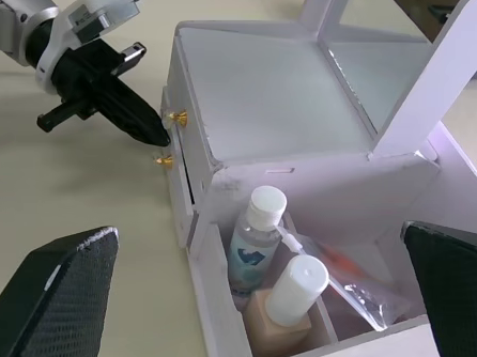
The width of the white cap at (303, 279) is 2.3 cm.
